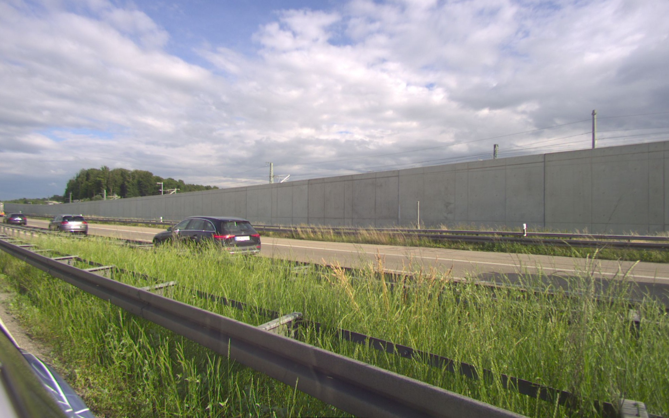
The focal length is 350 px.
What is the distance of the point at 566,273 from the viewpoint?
943 cm

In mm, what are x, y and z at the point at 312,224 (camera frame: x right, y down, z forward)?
(-1641, 1557, 33471)

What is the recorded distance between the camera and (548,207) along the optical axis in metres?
20.8

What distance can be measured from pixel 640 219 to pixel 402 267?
631 inches

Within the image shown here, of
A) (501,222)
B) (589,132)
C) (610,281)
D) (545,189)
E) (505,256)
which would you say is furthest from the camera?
(589,132)

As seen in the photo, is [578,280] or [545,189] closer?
[578,280]

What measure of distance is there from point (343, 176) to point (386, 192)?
4779 mm

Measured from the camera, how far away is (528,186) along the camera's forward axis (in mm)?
21486

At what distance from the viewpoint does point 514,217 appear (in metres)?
22.0

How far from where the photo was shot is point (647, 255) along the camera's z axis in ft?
43.8

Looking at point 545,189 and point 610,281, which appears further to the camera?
point 545,189

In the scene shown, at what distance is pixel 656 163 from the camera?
17.8 meters

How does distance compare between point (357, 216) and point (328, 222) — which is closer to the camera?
point (357, 216)

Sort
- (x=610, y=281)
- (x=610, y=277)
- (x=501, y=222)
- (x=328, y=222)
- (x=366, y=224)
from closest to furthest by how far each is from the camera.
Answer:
(x=610, y=281), (x=610, y=277), (x=501, y=222), (x=366, y=224), (x=328, y=222)

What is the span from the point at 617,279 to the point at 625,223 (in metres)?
13.0

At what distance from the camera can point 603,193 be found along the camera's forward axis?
62.7 feet

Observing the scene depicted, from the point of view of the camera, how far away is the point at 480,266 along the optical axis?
10.8 m

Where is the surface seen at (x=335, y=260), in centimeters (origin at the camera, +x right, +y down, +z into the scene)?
(21, 178, 1204)

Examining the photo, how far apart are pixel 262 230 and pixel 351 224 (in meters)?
21.6

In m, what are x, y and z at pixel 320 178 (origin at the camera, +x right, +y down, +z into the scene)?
(-0.84, -2.73, 33.05)

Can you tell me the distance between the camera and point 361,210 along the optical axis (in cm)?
2980

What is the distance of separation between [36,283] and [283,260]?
16.3ft

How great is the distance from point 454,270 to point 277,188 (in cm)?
2879
